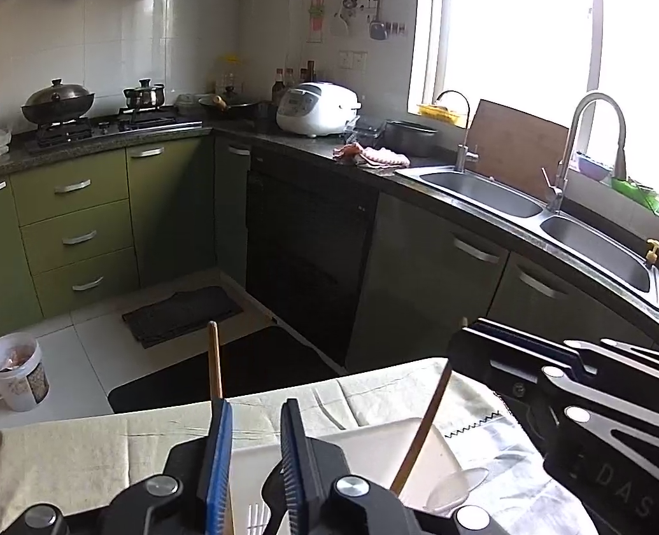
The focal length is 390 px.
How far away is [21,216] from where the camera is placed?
112.0 centimetres

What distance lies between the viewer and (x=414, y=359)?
1142mm

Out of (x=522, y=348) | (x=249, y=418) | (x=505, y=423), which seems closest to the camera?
(x=522, y=348)

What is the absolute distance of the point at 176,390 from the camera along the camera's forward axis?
50.04 inches

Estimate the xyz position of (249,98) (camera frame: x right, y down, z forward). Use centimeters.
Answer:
(-37.2, -87.4, 184.7)

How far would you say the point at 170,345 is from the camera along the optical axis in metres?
1.48

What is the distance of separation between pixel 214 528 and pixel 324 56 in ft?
6.50

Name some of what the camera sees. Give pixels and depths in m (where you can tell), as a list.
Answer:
- black fork [274, 511]
- white bucket [16, 371]: 0.949 m
- white basket [386, 441]: 0.214 m
- sink [577, 237]: 1.039 m

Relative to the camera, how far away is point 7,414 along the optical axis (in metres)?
0.97

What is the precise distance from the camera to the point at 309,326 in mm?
1487

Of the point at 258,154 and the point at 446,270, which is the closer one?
the point at 446,270

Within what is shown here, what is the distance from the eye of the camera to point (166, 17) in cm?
165.3

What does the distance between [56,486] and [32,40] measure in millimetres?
1947

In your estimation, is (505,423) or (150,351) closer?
(505,423)

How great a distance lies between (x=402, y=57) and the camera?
4.862 feet

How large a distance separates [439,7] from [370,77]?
478mm

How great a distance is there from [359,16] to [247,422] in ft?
5.81

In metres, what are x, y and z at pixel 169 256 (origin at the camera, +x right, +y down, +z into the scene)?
(-0.731, -0.064, 1.697)
